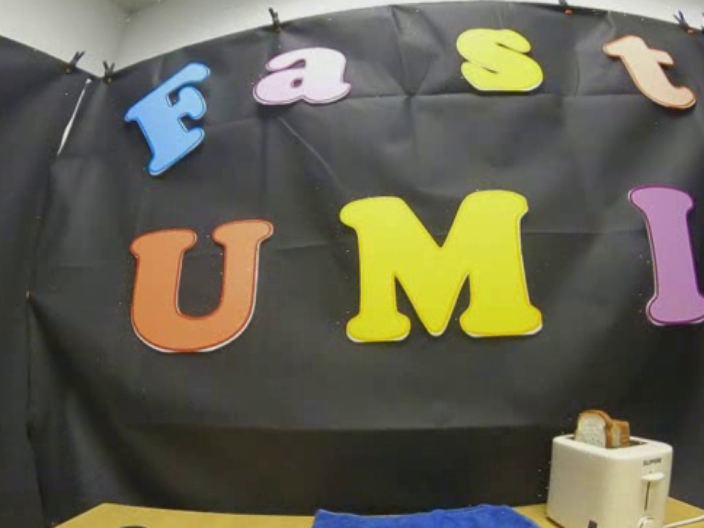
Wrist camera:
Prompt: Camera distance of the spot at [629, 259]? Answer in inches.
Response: 29.4

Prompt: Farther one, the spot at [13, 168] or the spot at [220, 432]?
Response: spot at [13, 168]

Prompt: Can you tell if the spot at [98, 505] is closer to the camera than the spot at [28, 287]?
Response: Yes

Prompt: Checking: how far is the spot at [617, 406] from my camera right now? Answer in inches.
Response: 26.6

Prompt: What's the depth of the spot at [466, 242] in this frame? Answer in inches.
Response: 31.0

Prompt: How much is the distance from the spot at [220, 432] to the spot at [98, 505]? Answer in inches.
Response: 13.0

